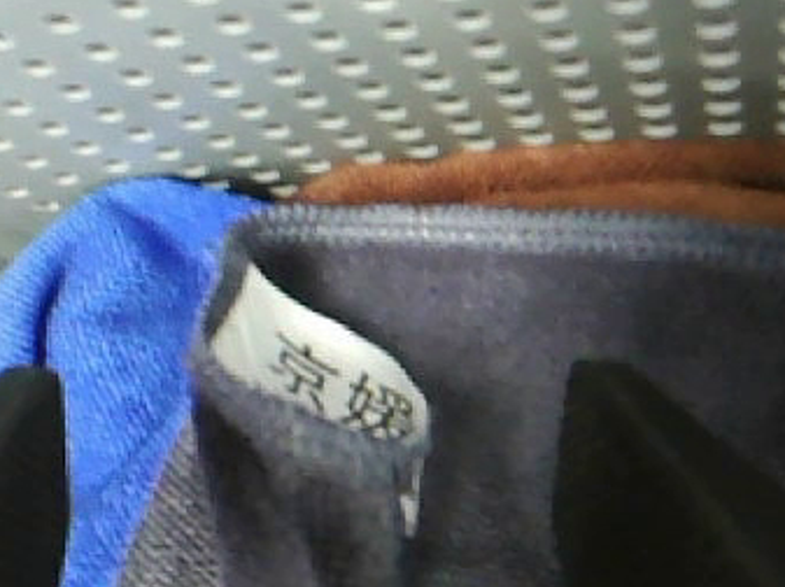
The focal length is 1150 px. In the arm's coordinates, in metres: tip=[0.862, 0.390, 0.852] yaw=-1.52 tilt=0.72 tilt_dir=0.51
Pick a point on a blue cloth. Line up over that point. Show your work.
Blue cloth: at (96, 301)
Where the gripper would land: (309, 447)
Gap right in the picture ≈ -0.056 m
Gap up in the picture ≈ 0.024 m
Picture right, in the arm's axes = (cos(yaw), sin(yaw)) = (cos(-1.52), sin(-1.52)) = (0.051, -0.999)
Picture up, in the arm's axes = (-sin(yaw), cos(yaw)) = (0.999, 0.051)
Move = gap right * picture right + gap up * picture up = -0.056 * (0.051, -0.999) + 0.024 * (0.999, 0.051) = (0.021, 0.057) m
Target = tip + move = (0.862, 0.390) + (0.021, 0.057) = (0.883, 0.447) m
Distance to move = sqrt(0.021^2 + 0.057^2) = 0.061 m
Lined up before moving (within 0.02 m)? 0.061 >= 0.02, so no
